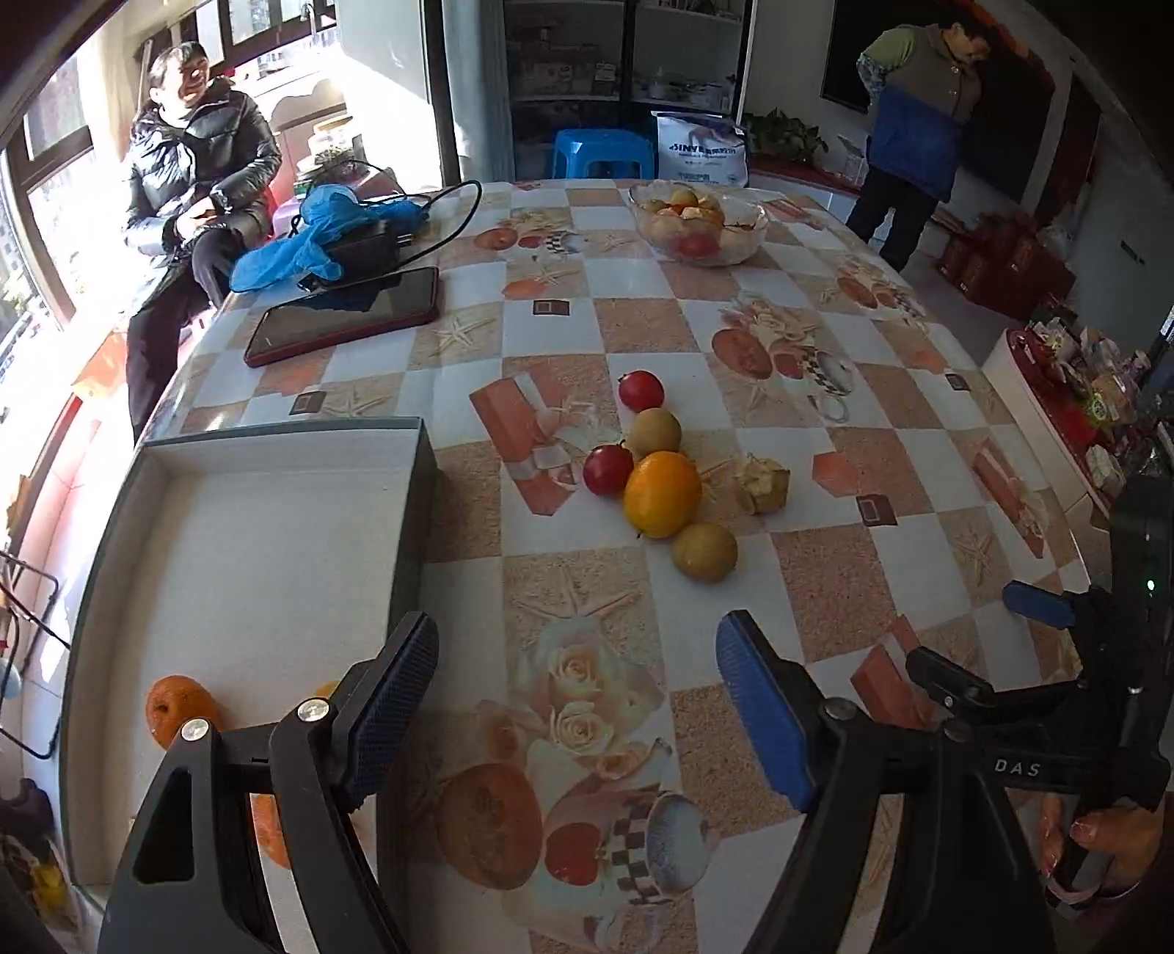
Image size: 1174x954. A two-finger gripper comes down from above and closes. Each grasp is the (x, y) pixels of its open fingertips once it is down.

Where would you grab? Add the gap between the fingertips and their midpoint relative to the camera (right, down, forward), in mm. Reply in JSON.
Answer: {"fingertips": [[752, 443], [757, 555]], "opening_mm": 66, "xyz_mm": [87, -4, 208]}

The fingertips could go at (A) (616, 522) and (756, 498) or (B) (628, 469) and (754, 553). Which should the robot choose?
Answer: B

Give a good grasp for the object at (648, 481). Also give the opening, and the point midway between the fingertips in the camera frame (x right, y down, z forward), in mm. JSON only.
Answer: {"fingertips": [[622, 593], [693, 448]], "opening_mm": 86, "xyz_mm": [39, 5, 200]}

